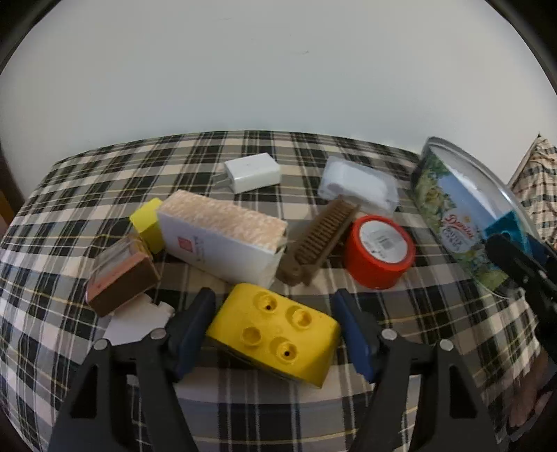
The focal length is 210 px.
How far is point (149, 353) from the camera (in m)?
0.06
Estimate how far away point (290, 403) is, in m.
0.09
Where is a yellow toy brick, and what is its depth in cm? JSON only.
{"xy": [279, 337], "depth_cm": 8.5}
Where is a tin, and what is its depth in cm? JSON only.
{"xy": [449, 212], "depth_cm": 16.0}
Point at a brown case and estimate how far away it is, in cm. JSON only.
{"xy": [120, 278], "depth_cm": 8.0}
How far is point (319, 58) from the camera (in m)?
0.22
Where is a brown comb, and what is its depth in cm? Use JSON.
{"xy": [319, 243], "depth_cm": 14.8}
